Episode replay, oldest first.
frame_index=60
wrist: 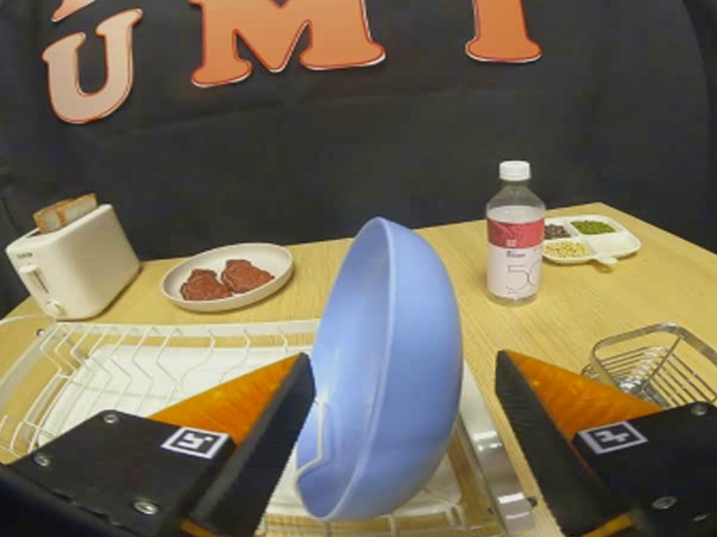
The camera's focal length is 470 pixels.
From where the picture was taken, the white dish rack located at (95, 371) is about 41.5 centimetres away.
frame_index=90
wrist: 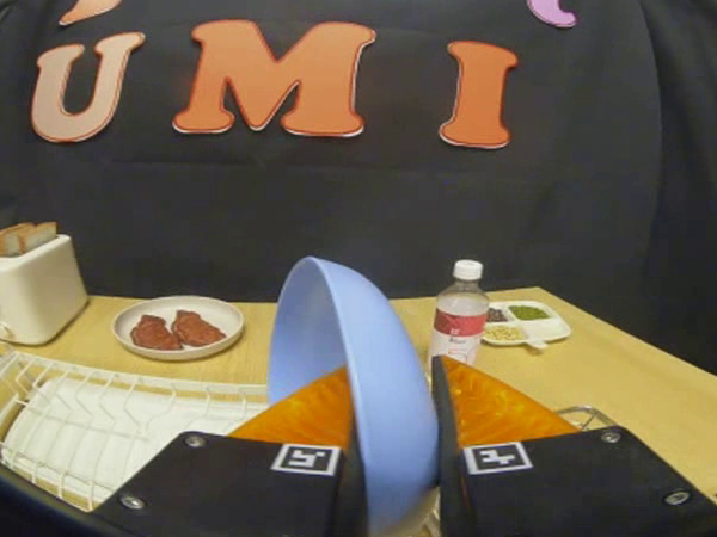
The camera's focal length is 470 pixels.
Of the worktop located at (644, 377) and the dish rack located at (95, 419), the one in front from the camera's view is the dish rack.
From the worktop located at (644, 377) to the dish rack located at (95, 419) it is 61.5 centimetres.
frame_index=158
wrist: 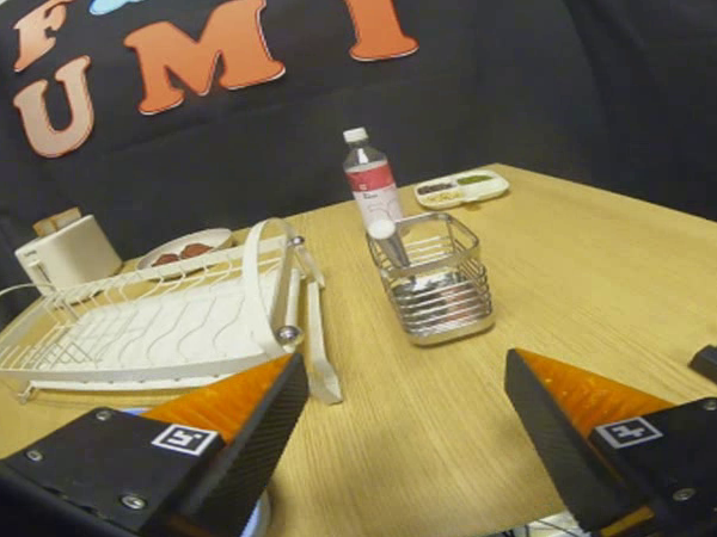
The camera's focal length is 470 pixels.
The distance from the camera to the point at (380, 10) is 75.6 centimetres.
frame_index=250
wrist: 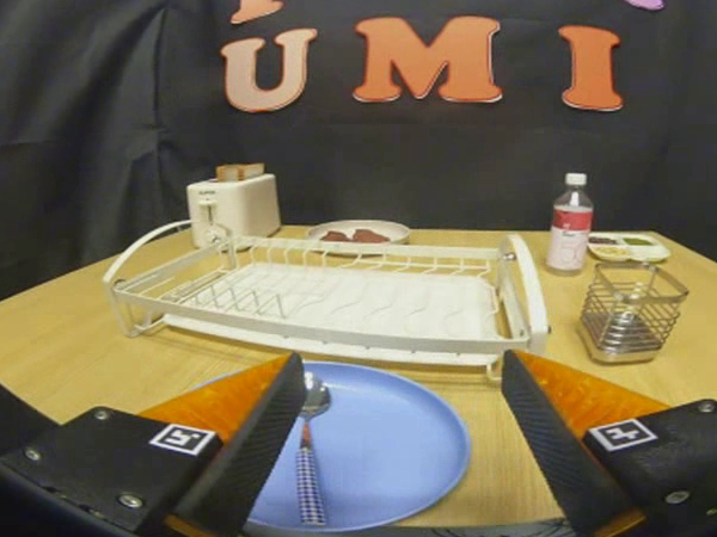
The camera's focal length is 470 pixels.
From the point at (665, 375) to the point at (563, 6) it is 73.4 centimetres.
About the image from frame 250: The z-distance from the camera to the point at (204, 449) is 8.5 centimetres.
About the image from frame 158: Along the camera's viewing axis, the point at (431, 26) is 77.8 centimetres out.
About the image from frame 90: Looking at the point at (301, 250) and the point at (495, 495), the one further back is the point at (301, 250).
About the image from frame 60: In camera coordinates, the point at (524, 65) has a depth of 61.3 centimetres.
